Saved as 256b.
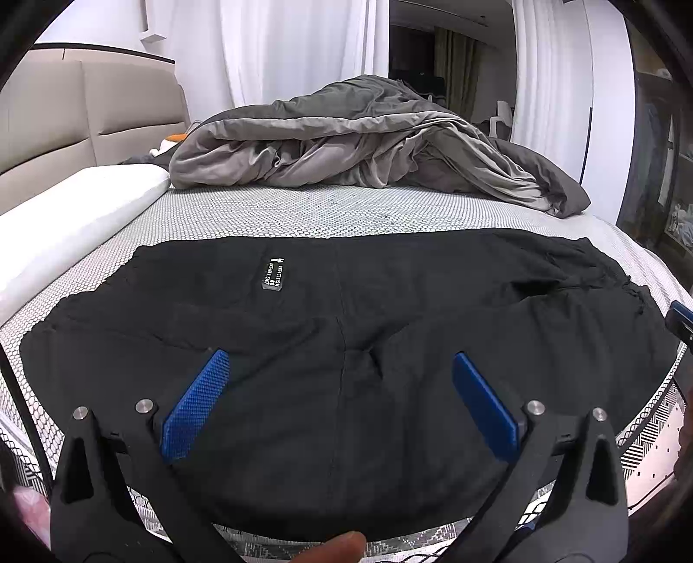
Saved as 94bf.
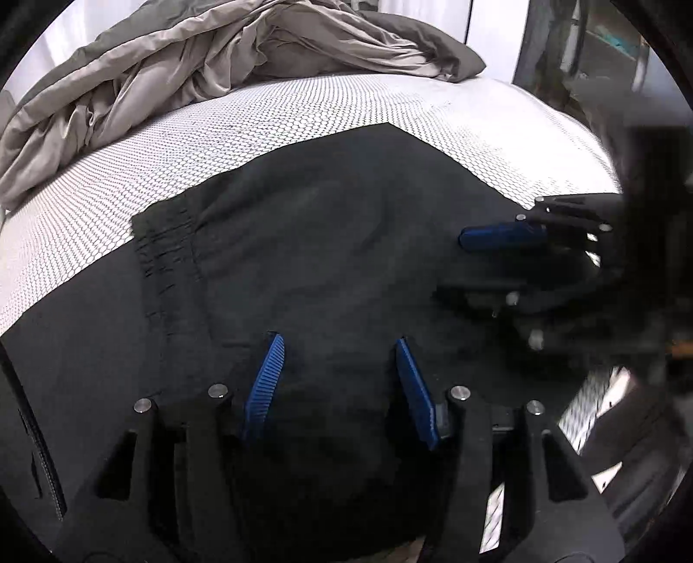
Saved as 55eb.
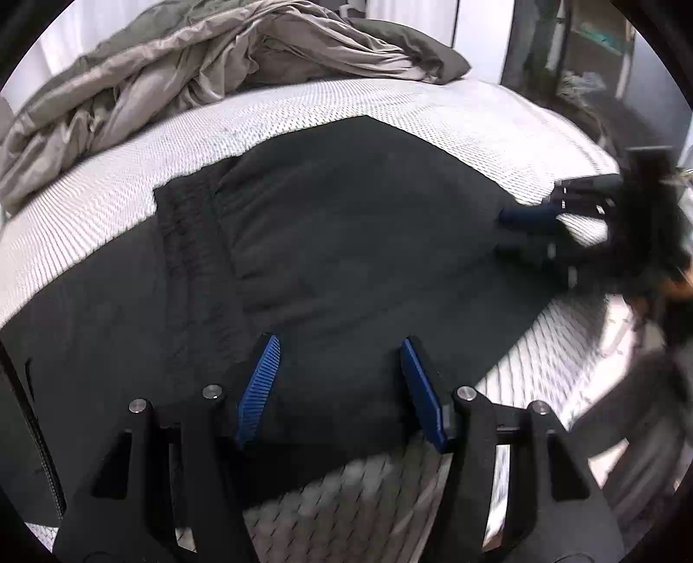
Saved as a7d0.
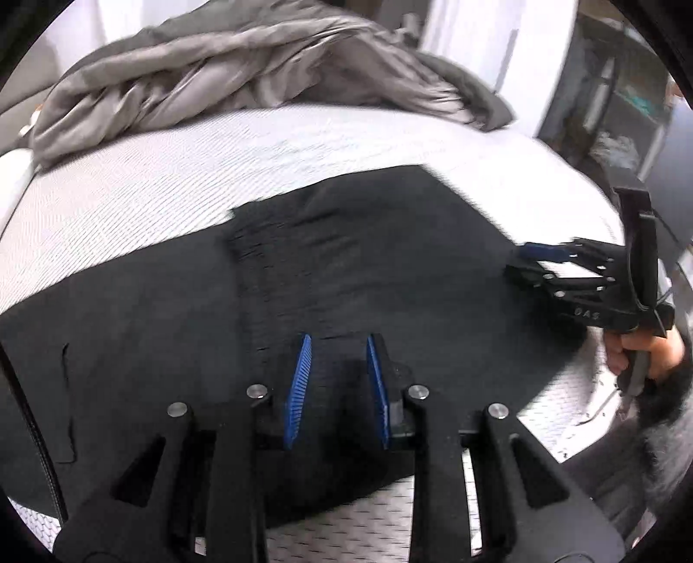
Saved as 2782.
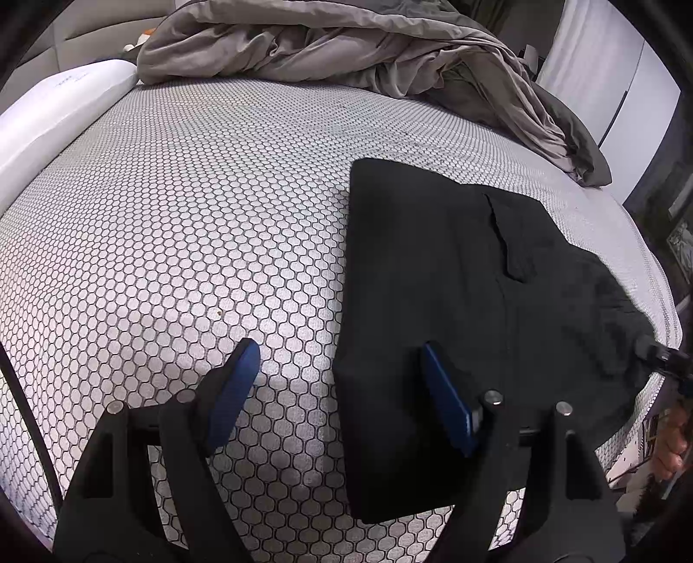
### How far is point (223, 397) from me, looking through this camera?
7.8 cm

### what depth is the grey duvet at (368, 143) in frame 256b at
73.7 cm

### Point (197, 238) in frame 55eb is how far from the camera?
18.1 cm

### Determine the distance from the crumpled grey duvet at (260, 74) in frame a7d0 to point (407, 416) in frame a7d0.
73.6 cm

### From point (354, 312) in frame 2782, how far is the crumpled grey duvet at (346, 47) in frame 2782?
59.4 cm

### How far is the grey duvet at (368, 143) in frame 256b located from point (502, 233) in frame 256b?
47.9 cm

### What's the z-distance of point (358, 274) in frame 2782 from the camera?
18.1 cm

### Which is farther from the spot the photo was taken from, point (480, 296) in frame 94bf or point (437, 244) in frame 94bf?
point (437, 244) in frame 94bf

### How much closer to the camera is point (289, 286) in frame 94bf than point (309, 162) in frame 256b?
53.7 cm

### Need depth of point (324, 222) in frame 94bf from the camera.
21.3 cm

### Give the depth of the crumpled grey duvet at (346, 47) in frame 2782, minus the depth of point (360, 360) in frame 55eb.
29.7 cm

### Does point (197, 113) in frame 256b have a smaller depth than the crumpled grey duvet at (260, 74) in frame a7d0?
nope

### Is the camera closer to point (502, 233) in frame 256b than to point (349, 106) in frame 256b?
yep

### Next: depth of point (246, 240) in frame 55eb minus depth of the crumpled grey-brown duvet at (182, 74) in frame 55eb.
-22.4 cm

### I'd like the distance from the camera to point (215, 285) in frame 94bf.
17.6 cm

